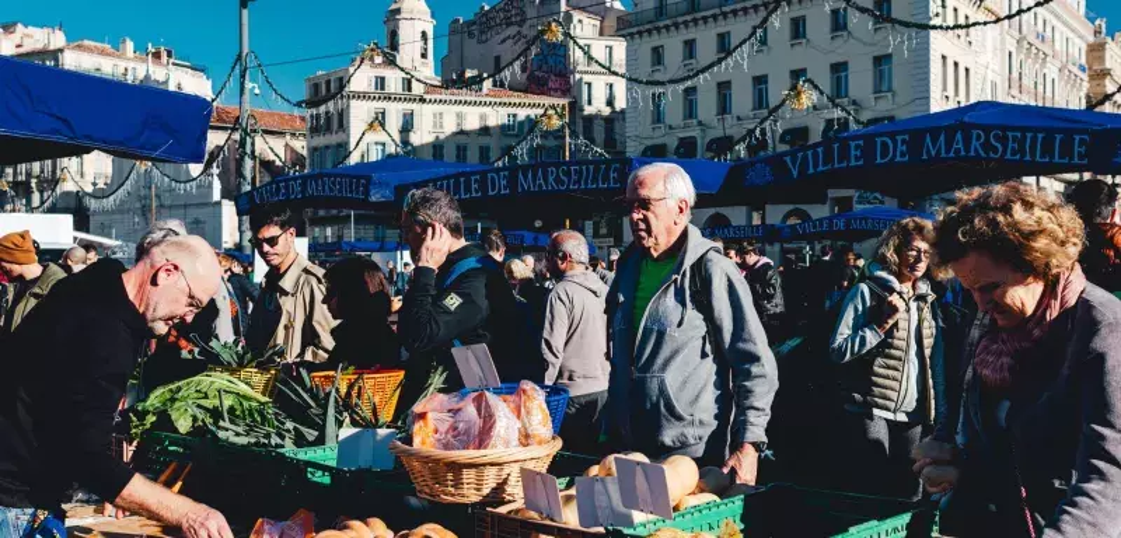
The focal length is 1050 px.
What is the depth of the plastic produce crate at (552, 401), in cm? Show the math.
Edge pixels: (460, 390), (560, 431)
Real size ~ 32.1 cm
Apparent size = sqrt((560 - 460)**2 + (431 - 390)**2) = 108 px
Depth = focal length * real size / apparent size = 1050 * 32.1 / 108 = 312.1 cm
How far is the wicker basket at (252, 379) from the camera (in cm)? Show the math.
Edge pixels: (209, 370), (276, 373)
Real size ~ 26.5 cm
Apparent size = sqrt((276 - 209)**2 + (373 - 370)**2) = 67 px
Depth = focal length * real size / apparent size = 1050 * 26.5 / 67 = 415.3 cm
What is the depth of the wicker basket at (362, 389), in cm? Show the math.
Edge pixels: (309, 375), (404, 375)
Real size ~ 36.0 cm
Apparent size = 404 - 309 = 95 px
Depth = focal length * real size / apparent size = 1050 * 36.0 / 95 = 397.9 cm
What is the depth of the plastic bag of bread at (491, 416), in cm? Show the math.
Edge pixels: (487, 391), (487, 449)
Real size ~ 14.8 cm
Apparent size = 449 - 391 = 58 px
Depth = focal length * real size / apparent size = 1050 * 14.8 / 58 = 267.9 cm
